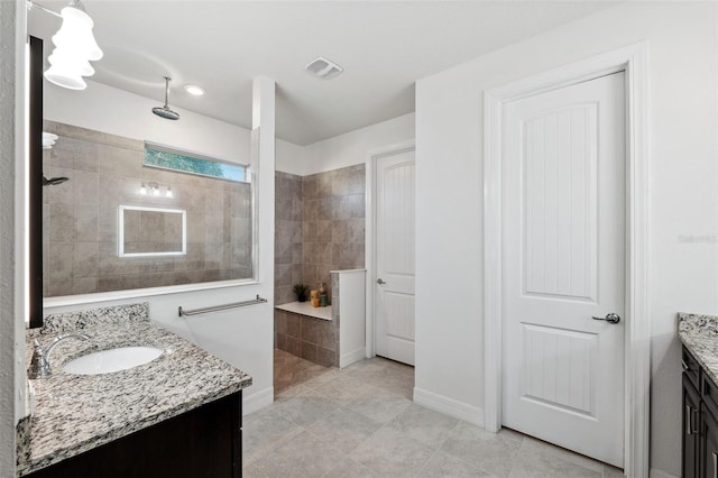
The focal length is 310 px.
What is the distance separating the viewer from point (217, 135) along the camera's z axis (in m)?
3.24

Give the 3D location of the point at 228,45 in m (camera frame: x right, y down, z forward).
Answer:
(-0.87, -1.28, 2.04)

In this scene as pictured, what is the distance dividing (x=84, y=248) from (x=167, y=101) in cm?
137

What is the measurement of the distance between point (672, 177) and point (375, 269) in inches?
97.3

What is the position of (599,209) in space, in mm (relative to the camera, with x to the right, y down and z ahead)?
(1378, -170, 1765)

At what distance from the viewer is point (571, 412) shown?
73.1 inches

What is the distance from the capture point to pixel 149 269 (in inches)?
92.9

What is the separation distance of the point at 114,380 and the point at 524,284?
2147 millimetres

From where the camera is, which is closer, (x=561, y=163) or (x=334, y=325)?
(x=561, y=163)

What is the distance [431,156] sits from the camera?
93.1 inches

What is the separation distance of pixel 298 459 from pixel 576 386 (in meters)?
1.70

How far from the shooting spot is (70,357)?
1.28 meters

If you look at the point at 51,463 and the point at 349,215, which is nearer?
the point at 51,463

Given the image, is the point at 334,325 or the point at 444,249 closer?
the point at 444,249

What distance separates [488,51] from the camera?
2084mm

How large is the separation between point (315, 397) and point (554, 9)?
10.1 feet

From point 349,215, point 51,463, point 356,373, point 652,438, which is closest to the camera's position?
point 51,463

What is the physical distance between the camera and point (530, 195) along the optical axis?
6.53 ft

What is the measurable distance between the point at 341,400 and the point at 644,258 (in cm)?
221

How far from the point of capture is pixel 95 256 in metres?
2.20

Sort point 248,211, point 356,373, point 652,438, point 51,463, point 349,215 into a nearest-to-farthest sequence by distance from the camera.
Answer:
1. point 51,463
2. point 652,438
3. point 248,211
4. point 356,373
5. point 349,215

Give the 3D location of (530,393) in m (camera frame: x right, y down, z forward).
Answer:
(1.11, 1.00, 2.00)

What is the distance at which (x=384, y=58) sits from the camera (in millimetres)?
2188
